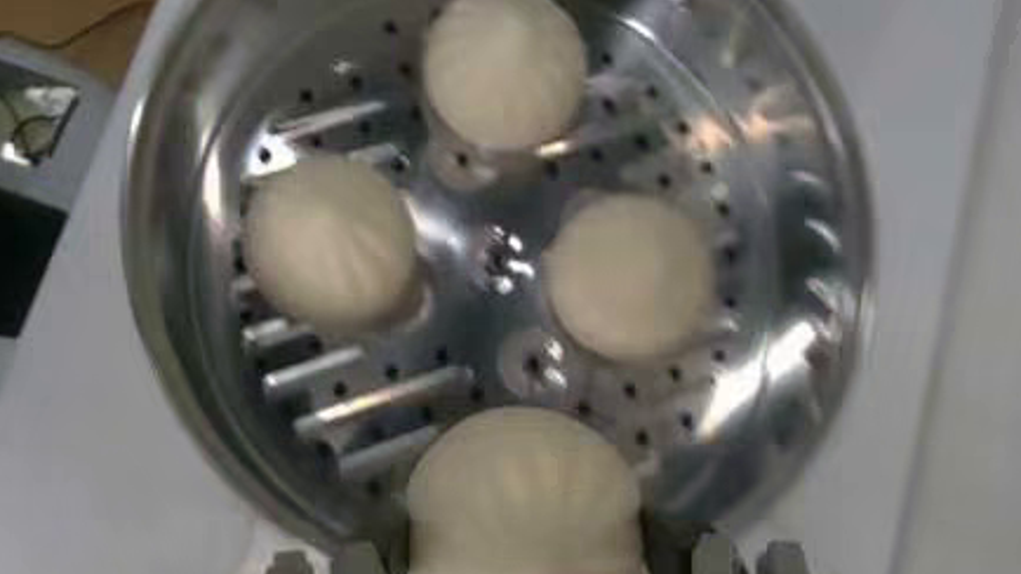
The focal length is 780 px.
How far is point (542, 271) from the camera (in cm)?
36.2
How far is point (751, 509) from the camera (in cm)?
29.1
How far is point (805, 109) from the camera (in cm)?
33.0
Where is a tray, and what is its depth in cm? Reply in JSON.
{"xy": [499, 354], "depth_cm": 35.9}
